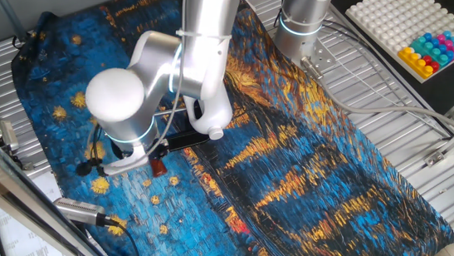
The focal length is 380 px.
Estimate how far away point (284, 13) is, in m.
1.10
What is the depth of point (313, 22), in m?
1.07
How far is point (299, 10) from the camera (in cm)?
103.9
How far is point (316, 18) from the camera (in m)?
1.06
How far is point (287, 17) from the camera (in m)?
1.09
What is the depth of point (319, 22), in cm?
108.4
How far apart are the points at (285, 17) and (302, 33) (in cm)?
6.8
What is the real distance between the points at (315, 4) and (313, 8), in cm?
1.5
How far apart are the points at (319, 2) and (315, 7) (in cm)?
2.0
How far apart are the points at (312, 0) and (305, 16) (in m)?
0.06
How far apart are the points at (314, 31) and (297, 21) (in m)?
0.07
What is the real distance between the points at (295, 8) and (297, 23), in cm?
4.9
